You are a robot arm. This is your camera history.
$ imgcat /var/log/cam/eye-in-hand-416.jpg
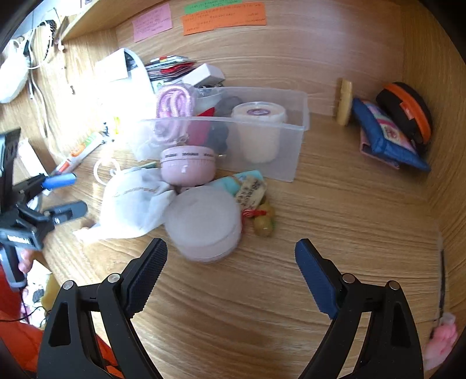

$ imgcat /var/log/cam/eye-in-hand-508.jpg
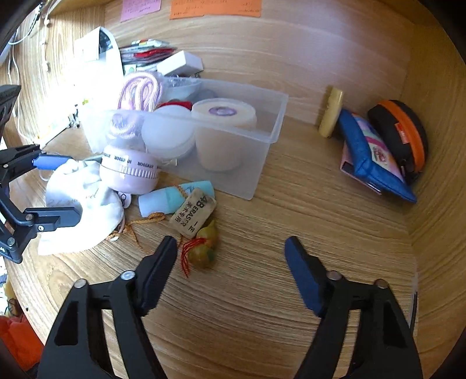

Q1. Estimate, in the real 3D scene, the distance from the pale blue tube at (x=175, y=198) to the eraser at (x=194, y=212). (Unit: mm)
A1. roughly 25 millimeters

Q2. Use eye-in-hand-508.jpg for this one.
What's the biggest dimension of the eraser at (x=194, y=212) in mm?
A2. It comes to about 40 millimeters.

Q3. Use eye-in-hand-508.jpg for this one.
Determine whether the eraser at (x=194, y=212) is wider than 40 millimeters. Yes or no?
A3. No

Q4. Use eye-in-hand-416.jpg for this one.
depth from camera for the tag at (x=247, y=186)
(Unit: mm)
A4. I'd say 185 millimeters.

